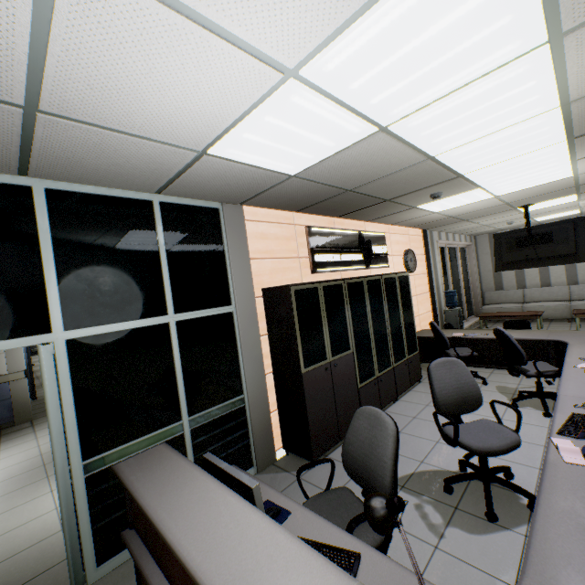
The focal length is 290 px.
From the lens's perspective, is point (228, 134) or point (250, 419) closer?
point (228, 134)

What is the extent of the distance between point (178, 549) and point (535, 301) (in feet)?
41.4

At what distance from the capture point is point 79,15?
1113 mm

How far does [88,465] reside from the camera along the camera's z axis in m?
2.43

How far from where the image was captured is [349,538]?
5.18ft

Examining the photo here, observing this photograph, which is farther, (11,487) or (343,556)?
(11,487)

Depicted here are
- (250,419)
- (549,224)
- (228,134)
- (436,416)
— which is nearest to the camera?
(228,134)

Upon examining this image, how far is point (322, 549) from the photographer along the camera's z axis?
1513 mm

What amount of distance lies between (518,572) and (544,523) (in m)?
0.94

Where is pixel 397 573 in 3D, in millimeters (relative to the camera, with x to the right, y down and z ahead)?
(487, 1309, 1362)

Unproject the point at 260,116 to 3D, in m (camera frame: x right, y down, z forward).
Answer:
(-0.21, -1.14, 1.89)

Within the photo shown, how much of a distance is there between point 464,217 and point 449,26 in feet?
20.5

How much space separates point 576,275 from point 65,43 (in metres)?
13.1

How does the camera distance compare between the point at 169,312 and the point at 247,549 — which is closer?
the point at 247,549

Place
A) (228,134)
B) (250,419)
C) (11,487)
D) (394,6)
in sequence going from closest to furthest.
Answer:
(394,6) → (228,134) → (250,419) → (11,487)

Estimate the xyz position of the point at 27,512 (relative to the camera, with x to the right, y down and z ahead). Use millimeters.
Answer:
(-3055, 2538, 3377)

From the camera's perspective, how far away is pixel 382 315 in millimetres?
4906

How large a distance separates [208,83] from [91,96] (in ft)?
2.01

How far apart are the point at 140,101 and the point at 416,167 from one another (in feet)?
8.88

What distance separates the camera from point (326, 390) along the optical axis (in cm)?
375

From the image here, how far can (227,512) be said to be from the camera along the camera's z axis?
1.31m

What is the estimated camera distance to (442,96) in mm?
1959

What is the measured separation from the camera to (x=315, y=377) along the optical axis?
11.9 ft
